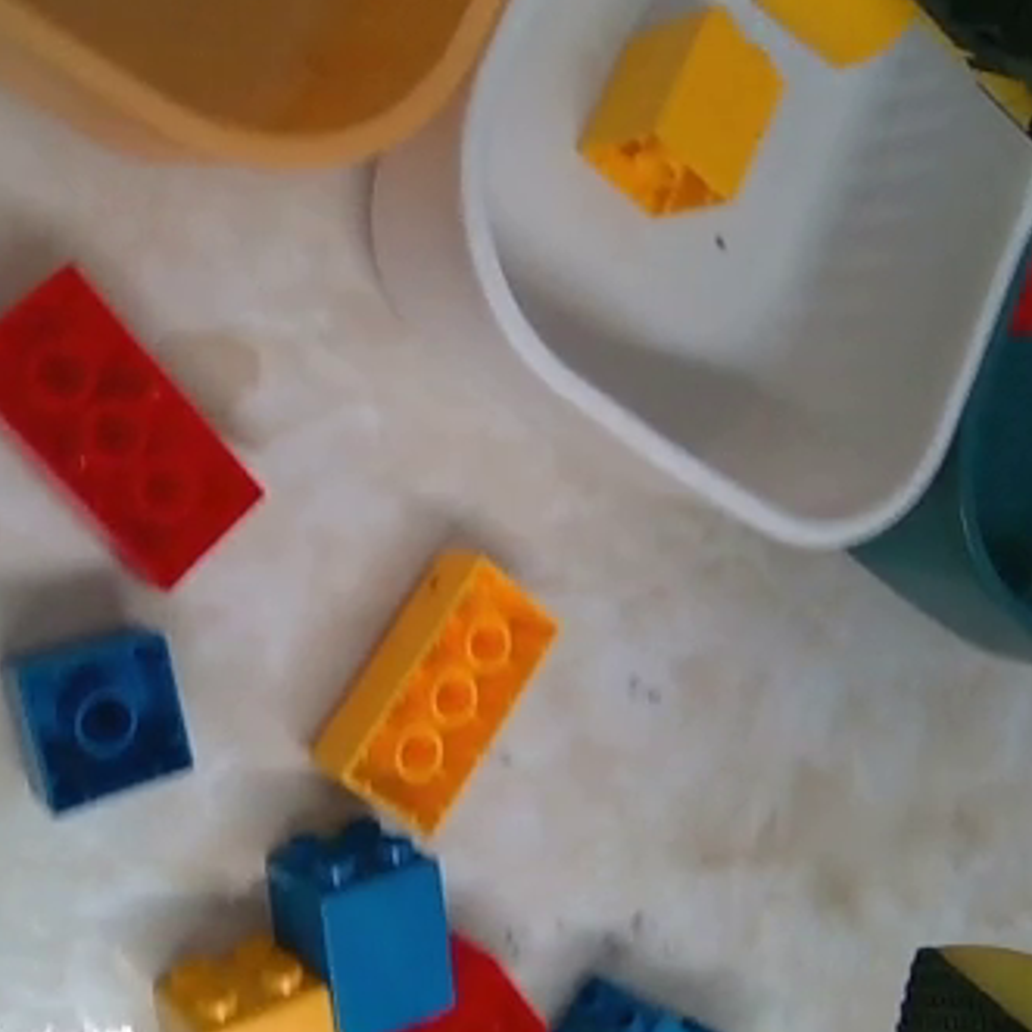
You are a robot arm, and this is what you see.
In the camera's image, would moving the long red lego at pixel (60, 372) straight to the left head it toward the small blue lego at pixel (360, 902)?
no
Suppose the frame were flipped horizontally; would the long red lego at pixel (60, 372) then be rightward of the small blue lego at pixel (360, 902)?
yes
